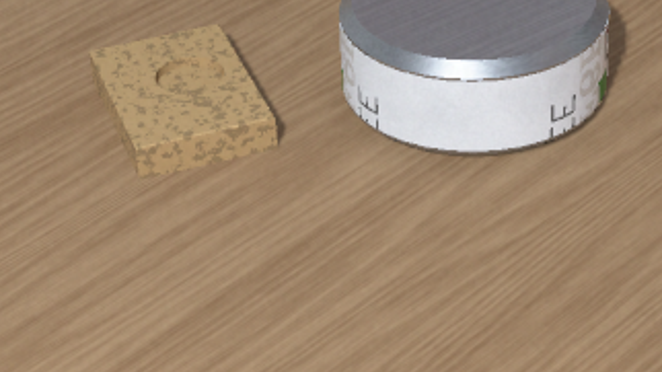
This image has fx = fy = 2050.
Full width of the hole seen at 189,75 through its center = 2.2 centimeters
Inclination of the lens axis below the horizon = 35 degrees
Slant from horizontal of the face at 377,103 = 90 degrees
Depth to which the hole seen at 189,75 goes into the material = 0.3 centimeters
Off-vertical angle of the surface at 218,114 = 90 degrees
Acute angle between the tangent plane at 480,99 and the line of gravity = 0 degrees
